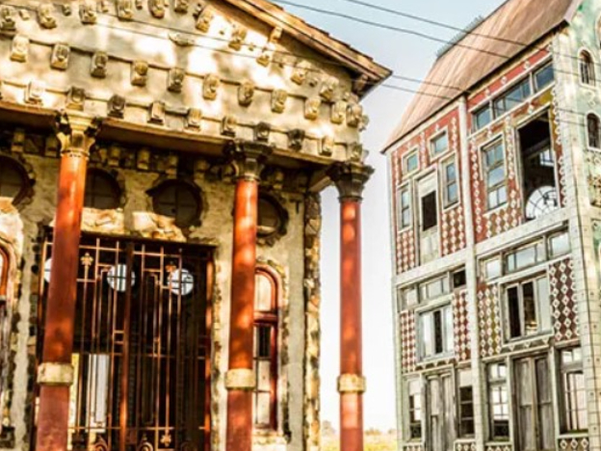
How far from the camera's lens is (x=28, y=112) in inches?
481

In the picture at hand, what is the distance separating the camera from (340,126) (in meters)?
14.3

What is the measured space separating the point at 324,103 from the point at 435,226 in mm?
11960

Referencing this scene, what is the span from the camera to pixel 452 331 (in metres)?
24.0

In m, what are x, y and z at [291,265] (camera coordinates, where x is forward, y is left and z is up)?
(14.70, 0.15, -0.71)

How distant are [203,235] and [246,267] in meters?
1.67

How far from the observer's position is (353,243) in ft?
45.4

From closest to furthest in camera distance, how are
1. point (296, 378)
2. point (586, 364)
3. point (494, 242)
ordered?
point (296, 378), point (586, 364), point (494, 242)

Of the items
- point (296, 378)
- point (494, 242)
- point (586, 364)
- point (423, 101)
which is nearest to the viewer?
point (296, 378)

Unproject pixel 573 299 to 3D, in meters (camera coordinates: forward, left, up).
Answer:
(18.89, -6.47, -1.75)

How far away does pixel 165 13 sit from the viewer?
13.6 metres

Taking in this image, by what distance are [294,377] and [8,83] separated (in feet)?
21.1

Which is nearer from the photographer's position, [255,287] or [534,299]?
[255,287]

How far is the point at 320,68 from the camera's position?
1457 cm

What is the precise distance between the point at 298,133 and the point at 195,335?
12.4 ft

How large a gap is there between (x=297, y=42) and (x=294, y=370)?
5.72 m

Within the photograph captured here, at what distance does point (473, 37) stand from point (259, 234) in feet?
50.9

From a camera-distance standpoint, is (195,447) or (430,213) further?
(430,213)

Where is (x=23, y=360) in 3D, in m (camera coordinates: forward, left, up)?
(12.59, 4.06, -2.00)

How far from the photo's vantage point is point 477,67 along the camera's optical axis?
961 inches

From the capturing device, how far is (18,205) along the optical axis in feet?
43.1

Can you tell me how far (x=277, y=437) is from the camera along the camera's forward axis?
45.0 ft

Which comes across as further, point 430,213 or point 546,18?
point 430,213
